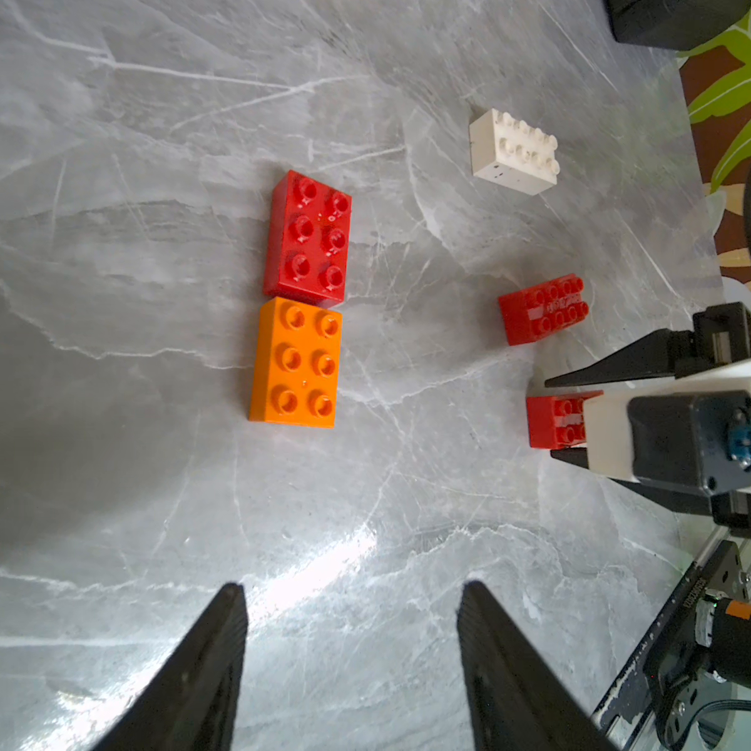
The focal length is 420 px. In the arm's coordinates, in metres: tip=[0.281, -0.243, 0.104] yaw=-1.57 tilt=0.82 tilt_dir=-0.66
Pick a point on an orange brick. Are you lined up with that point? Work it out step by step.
Orange brick: pixel (298, 355)
Where the gripper would land if it went straight down: (227, 534)
Error right in the image ≈ 0.019 m
Error up in the image ≈ 0.067 m
Image right, in the arm's axes = (cos(yaw), sin(yaw)) = (cos(-1.57), sin(-1.57)) = (0.001, -1.000)
Image up, in the arm's axes = (-sin(yaw), cos(yaw)) = (1.000, 0.001)
Move = error right × image right + error up × image up = 0.019 × (0.001, -1.000) + 0.067 × (1.000, 0.001) = (0.067, -0.019) m
Goal = tip + move = (0.281, -0.243) + (0.067, -0.019) = (0.348, -0.262) m
Distance to move = √(0.067² + (-0.019)²) = 0.070 m
Lined up (within 0.02 m)? 0.070 ≥ 0.02, so no
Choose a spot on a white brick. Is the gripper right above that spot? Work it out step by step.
White brick: pixel (514, 160)
Where the gripper would land if it went straight down: (227, 534)
Error right in the image ≈ 0.167 m
Error up in the image ≈ 0.199 m
Image right, in the arm's axes = (cos(yaw), sin(yaw)) = (cos(-1.57), sin(-1.57)) = (0.001, -1.000)
Image up, in the arm's axes = (-sin(yaw), cos(yaw)) = (1.000, 0.001)
Move = error right × image right + error up × image up = 0.167 × (0.001, -1.000) + 0.199 × (1.000, 0.001) = (0.199, -0.167) m
Goal = tip + move = (0.281, -0.243) + (0.199, -0.167) = (0.480, -0.410) m
Distance to move = √(0.199² + (-0.167)²) = 0.260 m
Lined up (within 0.02 m)? 0.260 ≥ 0.02, so no
